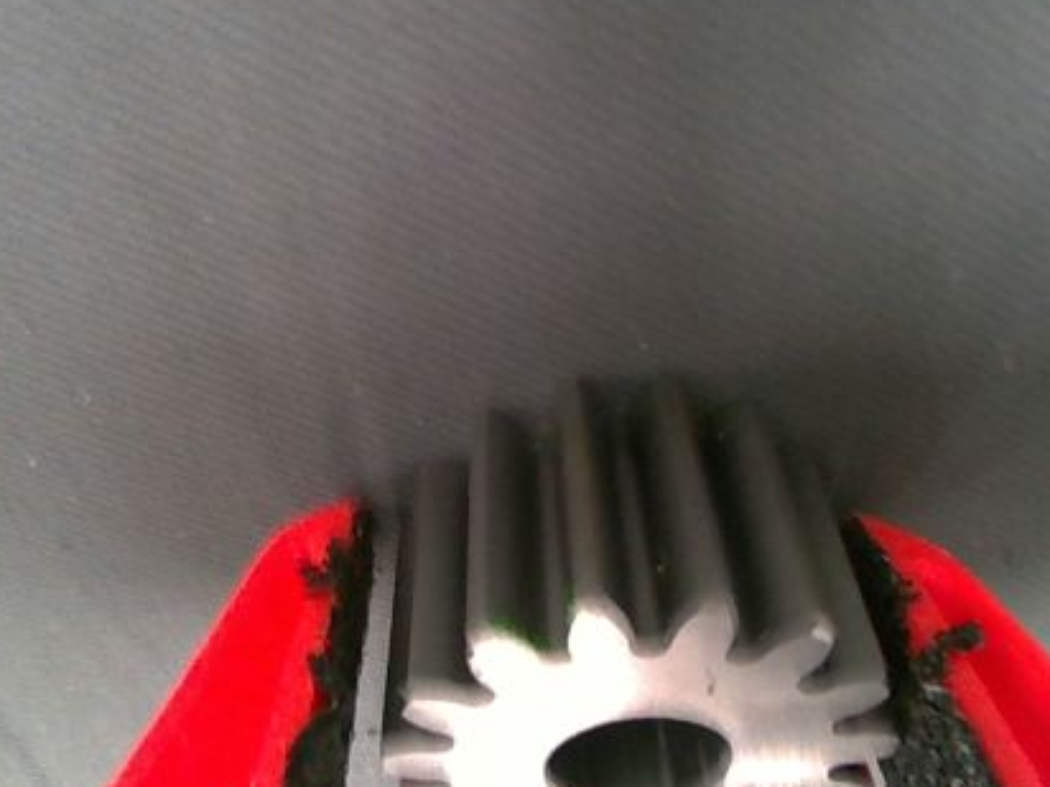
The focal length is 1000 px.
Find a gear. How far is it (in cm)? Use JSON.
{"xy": [638, 681], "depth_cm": 7.1}
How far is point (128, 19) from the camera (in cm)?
6.8
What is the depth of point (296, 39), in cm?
6.9
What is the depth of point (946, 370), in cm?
8.8
